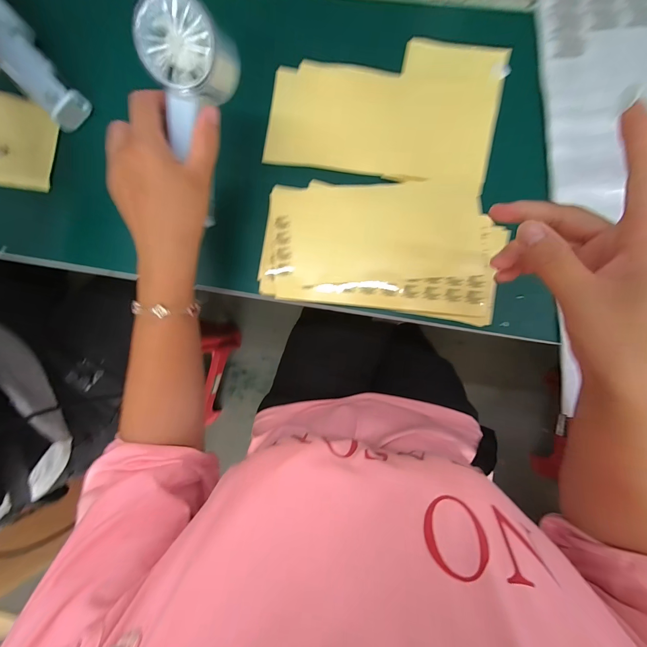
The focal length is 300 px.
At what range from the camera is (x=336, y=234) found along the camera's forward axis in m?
0.319

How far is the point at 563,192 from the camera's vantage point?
0.305 m

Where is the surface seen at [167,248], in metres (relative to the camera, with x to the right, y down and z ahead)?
(-0.122, -0.059, 0.234)

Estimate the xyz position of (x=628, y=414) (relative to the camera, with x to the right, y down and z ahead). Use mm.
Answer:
(187, 56, 183)

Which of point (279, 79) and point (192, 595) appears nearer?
point (192, 595)

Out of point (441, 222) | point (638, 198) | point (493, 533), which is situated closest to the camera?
point (638, 198)

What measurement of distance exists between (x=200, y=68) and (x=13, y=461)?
0.552 metres

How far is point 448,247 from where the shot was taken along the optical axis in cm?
31.0

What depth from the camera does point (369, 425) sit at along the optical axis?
0.369 m

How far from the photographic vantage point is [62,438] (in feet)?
1.449

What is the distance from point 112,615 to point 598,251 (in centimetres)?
36.1

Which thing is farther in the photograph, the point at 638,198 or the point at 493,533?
the point at 493,533

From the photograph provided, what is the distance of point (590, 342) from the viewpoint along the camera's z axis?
17.5 centimetres

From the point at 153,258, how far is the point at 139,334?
0.247 feet

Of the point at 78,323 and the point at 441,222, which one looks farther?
the point at 78,323

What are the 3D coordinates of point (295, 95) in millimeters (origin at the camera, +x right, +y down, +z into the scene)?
(-32, -257, 336)

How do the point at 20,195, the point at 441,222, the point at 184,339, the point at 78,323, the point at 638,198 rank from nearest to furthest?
the point at 638,198
the point at 184,339
the point at 441,222
the point at 20,195
the point at 78,323

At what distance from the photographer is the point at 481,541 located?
187 millimetres

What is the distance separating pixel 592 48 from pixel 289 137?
328 mm

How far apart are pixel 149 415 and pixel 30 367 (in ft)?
1.044

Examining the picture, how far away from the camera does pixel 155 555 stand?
21.2 centimetres

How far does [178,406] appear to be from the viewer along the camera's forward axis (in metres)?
0.299

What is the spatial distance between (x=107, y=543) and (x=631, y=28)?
2.175 ft
